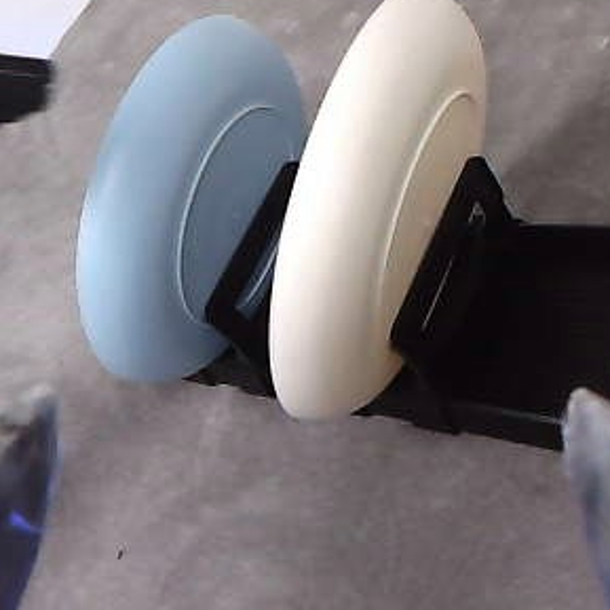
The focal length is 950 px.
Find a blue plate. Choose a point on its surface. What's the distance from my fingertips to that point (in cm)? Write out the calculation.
Where the fingertips would meet: pixel (315, 419), depth ≈ 13.4 cm
Blue plate: pixel (207, 121), depth ≈ 45.2 cm
Forward = object depth − fingertip depth = 45.2 − 13.4 = 31.8 cm
Right of the fingertips ≈ -5.2 cm
Down from the fingertips ≈ -8.0 cm
Straight-line distance = √(forward² + right² + down²) = √(31.8² + (-5.2)² + (-8.0)²) = 33.2 cm
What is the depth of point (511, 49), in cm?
60.9
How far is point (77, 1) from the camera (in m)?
1.23
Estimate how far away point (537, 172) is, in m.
0.53
